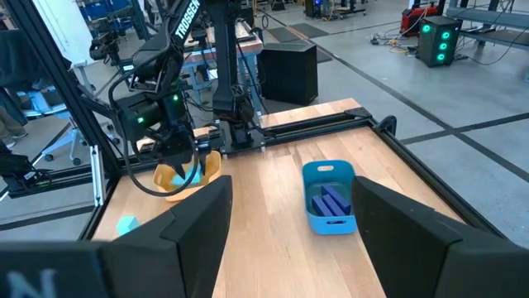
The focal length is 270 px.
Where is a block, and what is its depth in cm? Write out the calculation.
Location: (124, 223)
Edges: (116, 229), (135, 219)
Size in pixels = sqrt((135 - 116)^2 + (229 - 219)^2) = 21 px
Physical size ≈ 4.1 cm
Distance from the camera = focal length * physical size / size in pixels = 270 * 4.1 / 21 = 52.7 cm
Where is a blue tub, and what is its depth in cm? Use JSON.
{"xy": [326, 172], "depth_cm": 58.0}
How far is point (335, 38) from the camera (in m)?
4.863
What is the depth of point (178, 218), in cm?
7.0
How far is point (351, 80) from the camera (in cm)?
317.8
